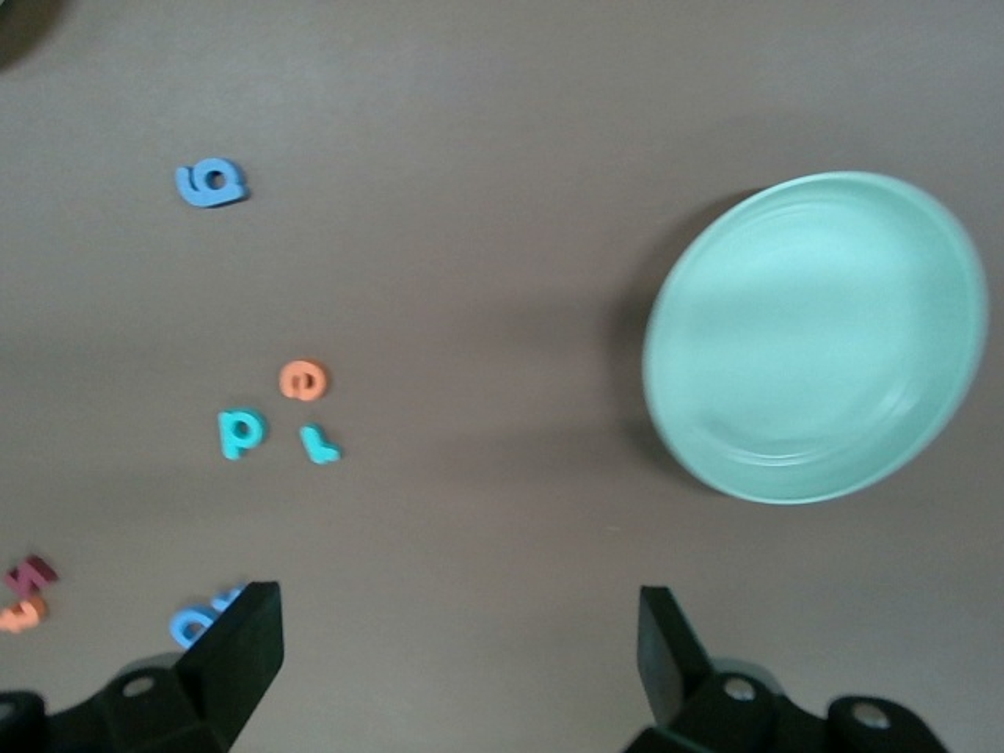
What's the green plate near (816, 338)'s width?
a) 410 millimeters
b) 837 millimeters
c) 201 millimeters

c)

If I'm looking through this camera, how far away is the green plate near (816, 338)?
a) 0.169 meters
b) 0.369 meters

b)

